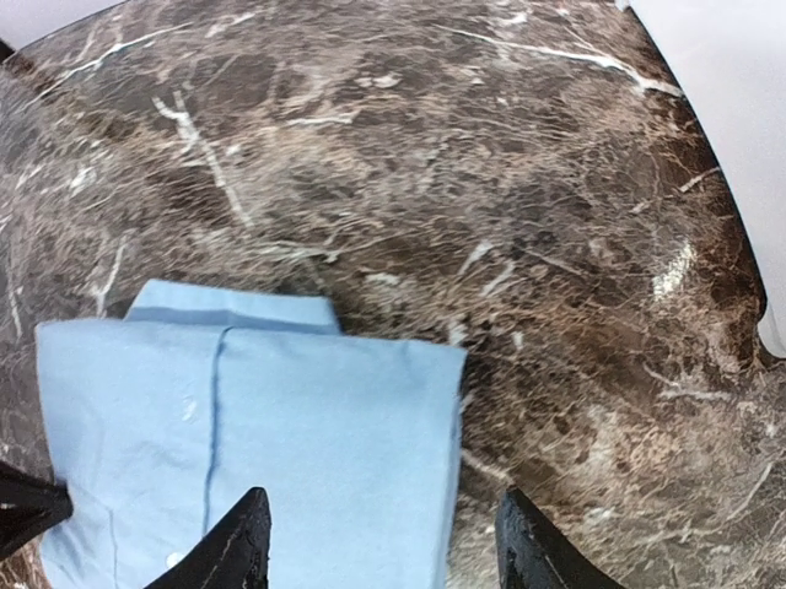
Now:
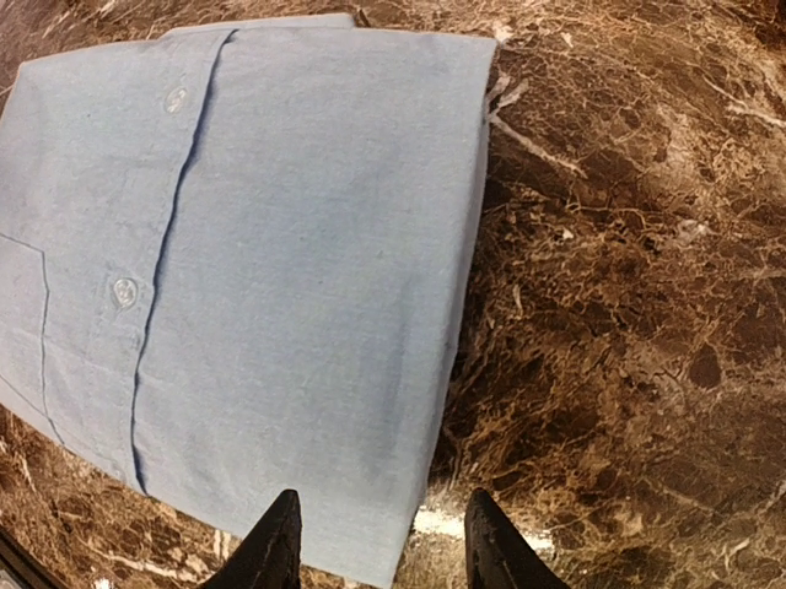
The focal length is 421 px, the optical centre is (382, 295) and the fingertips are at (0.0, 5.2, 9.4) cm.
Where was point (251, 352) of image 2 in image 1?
out of view
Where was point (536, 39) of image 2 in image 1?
[488, 342]
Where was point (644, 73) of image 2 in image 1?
[585, 372]
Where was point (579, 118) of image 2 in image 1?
[514, 429]
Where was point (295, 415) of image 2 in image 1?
out of view
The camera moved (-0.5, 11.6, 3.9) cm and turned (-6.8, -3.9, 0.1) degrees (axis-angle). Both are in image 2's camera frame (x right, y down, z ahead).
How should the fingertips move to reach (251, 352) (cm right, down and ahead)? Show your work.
Match in image 1: out of view, so can't triangulate
Depth ≈ 15.5 cm
Right of the camera ≈ -5.0 cm
Down from the camera ≈ 2.2 cm
Offset = (right, down, depth) - fingertips = (-5.0, 2.2, 15.5) - (0.0, 5.2, 9.4) = (-5.0, -3.0, 6.1) cm
Between the fingers? no
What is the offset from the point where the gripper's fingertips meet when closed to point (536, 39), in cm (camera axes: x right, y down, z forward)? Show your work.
Match in image 1: (488, 342)
Lens distortion: too large to triangulate
Depth ≈ 15.9 cm
Right of the camera ≈ 7.0 cm
Down from the camera ≈ -11.7 cm
Offset = (right, down, depth) - fingertips = (7.0, -11.7, 15.9) - (0.0, 5.2, 9.4) = (7.0, -16.9, 6.5) cm
Between the fingers? no
